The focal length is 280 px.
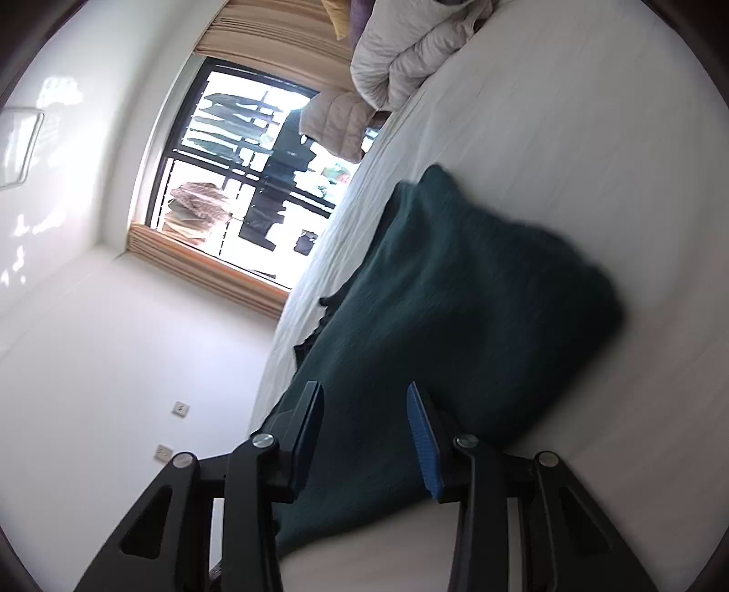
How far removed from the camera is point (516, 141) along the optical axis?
0.130 meters

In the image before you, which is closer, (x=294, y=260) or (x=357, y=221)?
(x=357, y=221)

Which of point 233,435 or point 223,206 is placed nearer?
point 233,435

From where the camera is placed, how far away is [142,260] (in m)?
2.184

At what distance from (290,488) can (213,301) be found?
2.715 meters

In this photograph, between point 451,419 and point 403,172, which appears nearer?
point 451,419

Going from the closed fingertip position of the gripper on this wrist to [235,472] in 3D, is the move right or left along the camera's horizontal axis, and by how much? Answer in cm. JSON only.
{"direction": "left", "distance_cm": 3.5}

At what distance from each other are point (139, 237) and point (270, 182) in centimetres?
151.9

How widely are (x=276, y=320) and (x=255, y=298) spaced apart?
12.05 inches

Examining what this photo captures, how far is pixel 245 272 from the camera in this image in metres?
2.486

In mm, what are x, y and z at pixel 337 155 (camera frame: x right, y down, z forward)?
(-205, -1200, 1849)

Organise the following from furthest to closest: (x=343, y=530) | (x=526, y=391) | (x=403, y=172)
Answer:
(x=403, y=172)
(x=343, y=530)
(x=526, y=391)

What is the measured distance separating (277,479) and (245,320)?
8.502 ft

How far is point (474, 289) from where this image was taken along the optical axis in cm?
11.5

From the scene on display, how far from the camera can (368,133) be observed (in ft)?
6.150

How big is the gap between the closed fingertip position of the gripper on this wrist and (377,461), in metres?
0.044

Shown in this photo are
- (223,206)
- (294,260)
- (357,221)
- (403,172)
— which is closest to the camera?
(403,172)

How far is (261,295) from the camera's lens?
255.0 centimetres

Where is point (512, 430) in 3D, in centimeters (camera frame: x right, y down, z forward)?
(5.2, 4.0, 8.4)

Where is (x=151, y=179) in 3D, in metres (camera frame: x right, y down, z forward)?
(-2.205, -1.407, 2.004)

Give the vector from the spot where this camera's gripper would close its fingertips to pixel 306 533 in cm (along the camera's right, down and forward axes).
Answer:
(-4.1, 11.0, 1.5)

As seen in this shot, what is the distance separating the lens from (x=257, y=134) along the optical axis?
2347mm

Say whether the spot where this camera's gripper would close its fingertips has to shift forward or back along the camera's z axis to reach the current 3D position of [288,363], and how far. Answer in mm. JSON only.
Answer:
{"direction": "forward", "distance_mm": 425}

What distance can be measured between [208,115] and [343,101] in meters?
1.726

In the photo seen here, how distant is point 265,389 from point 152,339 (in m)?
1.579

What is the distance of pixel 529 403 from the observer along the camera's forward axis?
0.081m

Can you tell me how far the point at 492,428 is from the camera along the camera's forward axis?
87 millimetres
